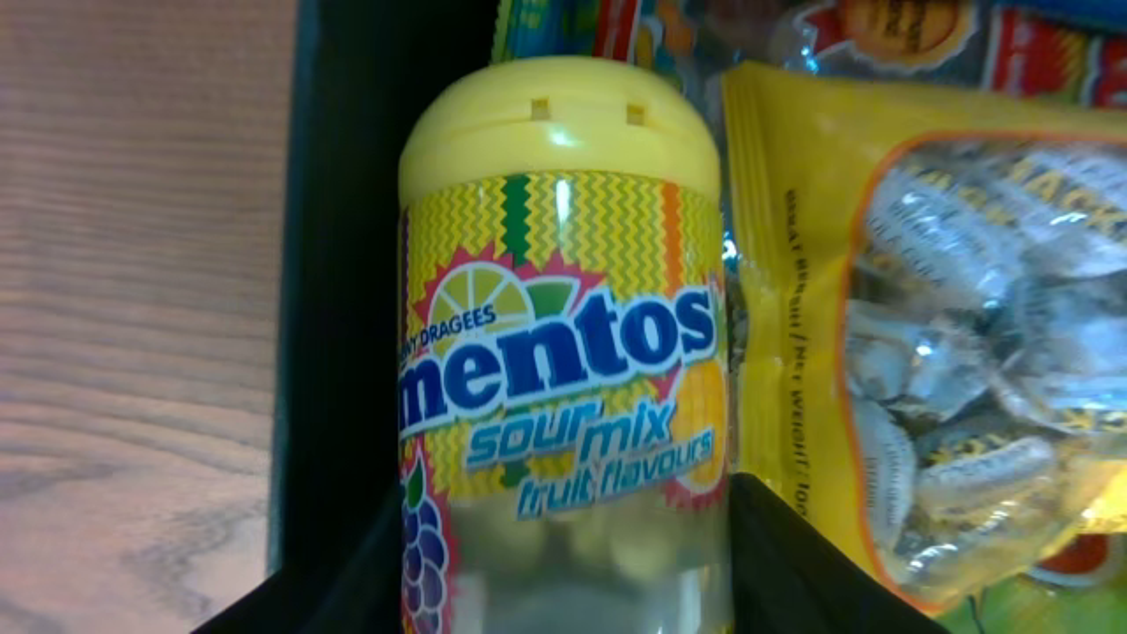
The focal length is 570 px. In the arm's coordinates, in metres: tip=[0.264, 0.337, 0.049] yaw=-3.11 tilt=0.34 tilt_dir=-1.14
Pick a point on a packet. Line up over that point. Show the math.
Packet: at (925, 358)
Where the gripper would land: (557, 524)
Gap right in the picture ≈ 0.073 m
Gap up in the picture ≈ 0.023 m
Picture right, in the arm's axes = (cos(yaw), sin(yaw)) = (cos(-3.11), sin(-3.11)) = (-1.000, -0.032)
Picture up, in the arm's axes = (-sin(yaw), cos(yaw)) = (0.032, -1.000)
Move = gap right * picture right + gap up * picture up = 0.073 * (-1.000, -0.032) + 0.023 * (0.032, -1.000) = (-0.072, -0.025) m
New position = tip + move = (0.264, 0.337) + (-0.072, -0.025) = (0.192, 0.312) m
Length of the move = sqrt((-0.072)^2 + (-0.025)^2) = 0.076 m
Lined up before the move (within 0.02 m)? 0.076 >= 0.02, so no
